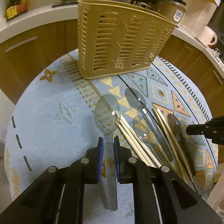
**Estimate the camera's range to point (x=30, y=139). (in inches) Digits only.**
5.2

**What's the 3D distance the beige slotted utensil basket located at (x=119, y=43) to the blue cloth located at (x=48, y=130) in inches? Digits only.**
7.1

**Need depth of the blue cloth located at (x=48, y=130) from the camera. (in inches) Digits only.**
5.8

**What is the true 3D distance from point (x=30, y=74) to point (x=180, y=76) in inches? Digits only.**
23.7

